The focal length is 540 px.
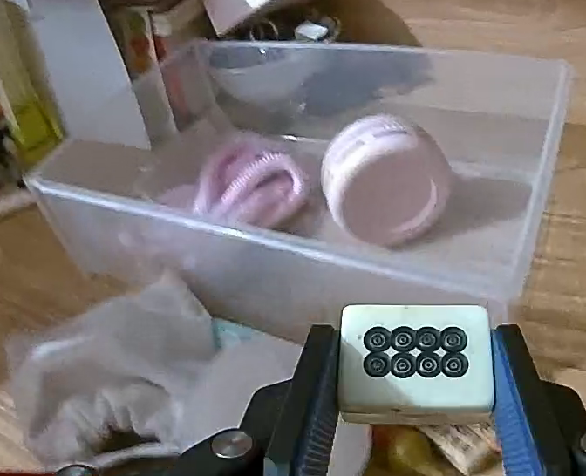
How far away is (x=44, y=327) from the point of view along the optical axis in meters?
0.301

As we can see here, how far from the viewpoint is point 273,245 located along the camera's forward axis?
19.4 cm

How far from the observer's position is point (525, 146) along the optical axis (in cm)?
28.7

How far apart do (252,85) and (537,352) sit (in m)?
0.254

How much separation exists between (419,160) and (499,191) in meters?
0.078

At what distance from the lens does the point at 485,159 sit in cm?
30.8

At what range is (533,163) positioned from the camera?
29.0 cm

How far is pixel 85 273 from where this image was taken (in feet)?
1.058

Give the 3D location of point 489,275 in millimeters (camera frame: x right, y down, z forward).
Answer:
(94, 19, 248)

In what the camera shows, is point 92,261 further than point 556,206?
Yes

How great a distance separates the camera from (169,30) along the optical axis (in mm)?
368

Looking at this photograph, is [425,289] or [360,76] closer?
[425,289]

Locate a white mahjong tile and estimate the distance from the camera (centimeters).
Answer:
(417, 367), 10.6 centimeters

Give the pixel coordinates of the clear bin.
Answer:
(531, 189)

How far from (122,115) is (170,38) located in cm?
8.6

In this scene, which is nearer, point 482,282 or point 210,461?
point 210,461

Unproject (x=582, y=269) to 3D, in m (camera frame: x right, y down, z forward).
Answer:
(0.139, 0.017, 0.234)

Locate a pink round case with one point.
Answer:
(389, 179)

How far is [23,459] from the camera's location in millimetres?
235

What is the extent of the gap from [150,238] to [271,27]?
203 mm

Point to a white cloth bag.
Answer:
(121, 372)
